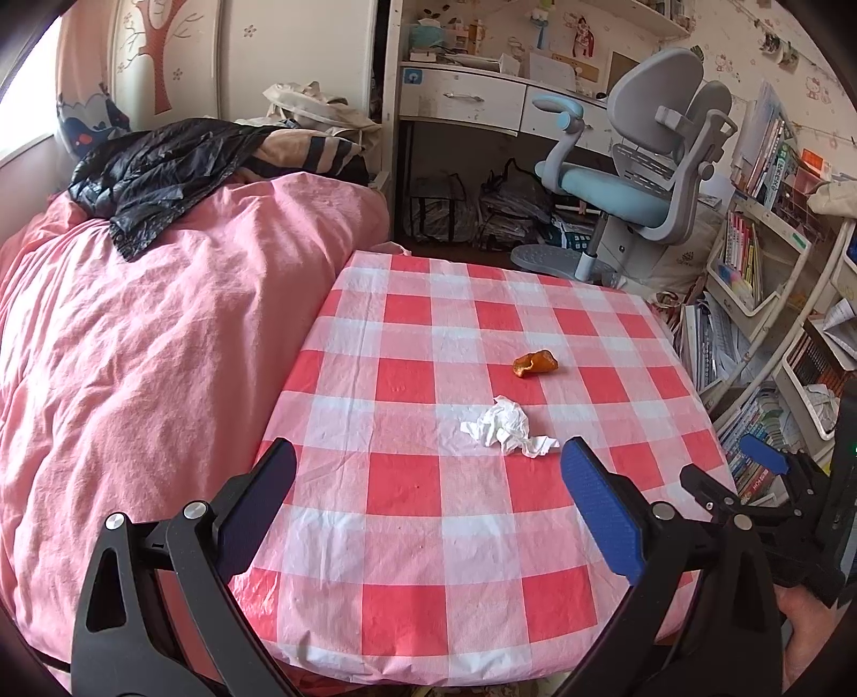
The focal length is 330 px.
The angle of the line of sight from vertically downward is 46 degrees.
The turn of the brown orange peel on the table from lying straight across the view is 10 degrees.
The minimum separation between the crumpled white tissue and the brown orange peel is 4.8cm.
